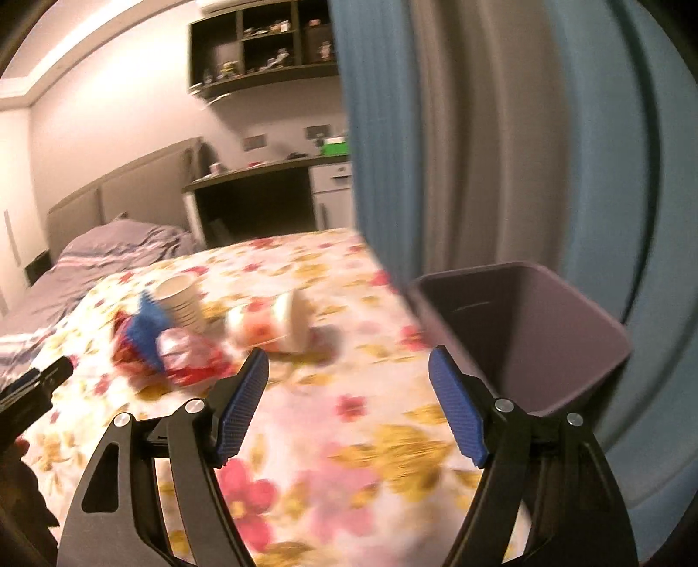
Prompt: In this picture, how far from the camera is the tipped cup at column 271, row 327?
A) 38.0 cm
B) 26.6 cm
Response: B) 26.6 cm

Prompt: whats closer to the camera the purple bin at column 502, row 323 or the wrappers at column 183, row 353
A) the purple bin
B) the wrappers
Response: B) the wrappers

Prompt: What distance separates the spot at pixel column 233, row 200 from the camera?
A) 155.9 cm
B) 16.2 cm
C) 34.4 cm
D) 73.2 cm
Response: A) 155.9 cm

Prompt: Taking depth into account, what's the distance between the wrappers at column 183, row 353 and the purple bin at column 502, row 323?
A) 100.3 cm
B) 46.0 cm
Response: B) 46.0 cm

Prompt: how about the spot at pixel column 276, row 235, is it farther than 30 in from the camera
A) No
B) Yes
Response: B) Yes

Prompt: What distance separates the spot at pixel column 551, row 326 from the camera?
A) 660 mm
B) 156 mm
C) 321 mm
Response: C) 321 mm

